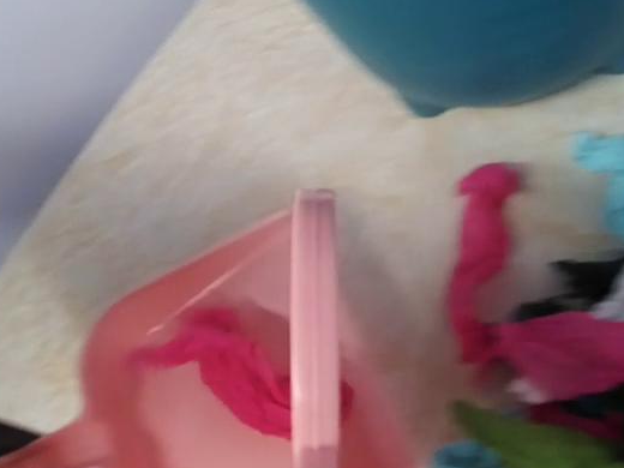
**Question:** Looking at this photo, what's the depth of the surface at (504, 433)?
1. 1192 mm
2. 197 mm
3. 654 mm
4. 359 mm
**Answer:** 2.

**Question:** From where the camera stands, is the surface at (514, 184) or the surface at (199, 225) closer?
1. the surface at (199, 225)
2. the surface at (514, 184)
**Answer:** 2.

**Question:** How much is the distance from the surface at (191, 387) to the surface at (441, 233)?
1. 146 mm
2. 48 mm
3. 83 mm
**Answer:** 1.

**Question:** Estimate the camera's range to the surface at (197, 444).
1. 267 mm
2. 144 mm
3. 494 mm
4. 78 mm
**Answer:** 1.

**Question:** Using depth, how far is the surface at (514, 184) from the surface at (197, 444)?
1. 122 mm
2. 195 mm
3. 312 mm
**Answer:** 2.

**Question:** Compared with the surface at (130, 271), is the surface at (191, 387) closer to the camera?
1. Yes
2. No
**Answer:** 1.

